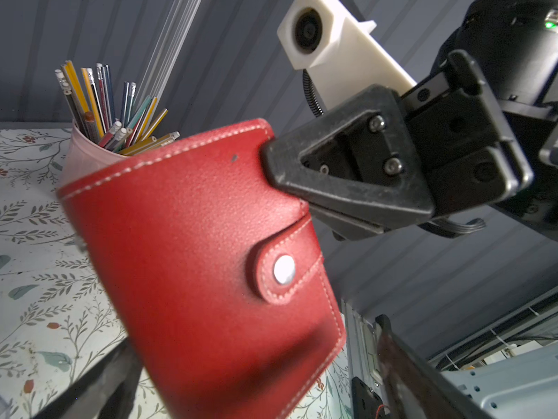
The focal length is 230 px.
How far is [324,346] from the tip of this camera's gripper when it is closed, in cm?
2.8

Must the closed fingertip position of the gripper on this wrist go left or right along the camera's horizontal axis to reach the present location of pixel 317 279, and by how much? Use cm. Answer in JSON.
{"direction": "right", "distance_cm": 2.4}

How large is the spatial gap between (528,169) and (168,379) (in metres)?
0.154

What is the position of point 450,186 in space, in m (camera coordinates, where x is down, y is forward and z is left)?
(-0.009, 0.109, -0.074)

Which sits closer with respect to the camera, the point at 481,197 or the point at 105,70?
the point at 481,197

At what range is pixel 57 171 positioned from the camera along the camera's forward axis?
343 mm

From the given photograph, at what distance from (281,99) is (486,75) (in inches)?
17.11

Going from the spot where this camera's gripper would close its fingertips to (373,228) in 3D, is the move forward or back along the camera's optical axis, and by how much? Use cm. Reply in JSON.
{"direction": "forward", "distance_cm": 2.8}

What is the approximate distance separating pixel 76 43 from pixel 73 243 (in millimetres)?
345

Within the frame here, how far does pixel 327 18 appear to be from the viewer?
133 mm

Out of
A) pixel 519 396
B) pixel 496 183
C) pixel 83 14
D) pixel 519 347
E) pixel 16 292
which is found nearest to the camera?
pixel 496 183

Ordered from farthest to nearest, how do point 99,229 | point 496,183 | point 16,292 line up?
point 16,292, point 496,183, point 99,229

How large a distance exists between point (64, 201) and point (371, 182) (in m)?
0.121

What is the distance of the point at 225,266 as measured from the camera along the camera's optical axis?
0.076m

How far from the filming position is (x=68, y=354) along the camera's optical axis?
21.4 centimetres

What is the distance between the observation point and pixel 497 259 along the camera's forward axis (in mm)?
560

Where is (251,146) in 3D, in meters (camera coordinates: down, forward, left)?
(-0.021, 0.086, 0.010)

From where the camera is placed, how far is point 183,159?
0.229ft

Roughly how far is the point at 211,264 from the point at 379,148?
0.304 feet

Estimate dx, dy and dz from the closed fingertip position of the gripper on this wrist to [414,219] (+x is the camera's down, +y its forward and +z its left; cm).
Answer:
(-4.7, 1.8, -7.0)

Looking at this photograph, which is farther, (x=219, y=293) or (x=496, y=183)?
(x=496, y=183)

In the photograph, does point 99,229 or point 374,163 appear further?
point 374,163

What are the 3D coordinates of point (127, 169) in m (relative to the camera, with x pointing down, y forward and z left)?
(-0.010, 0.061, 0.042)

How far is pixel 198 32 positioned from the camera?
538 millimetres

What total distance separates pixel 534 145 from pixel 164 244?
235 mm

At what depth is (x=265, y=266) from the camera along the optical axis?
80 mm

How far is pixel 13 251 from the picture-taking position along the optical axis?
0.238 m
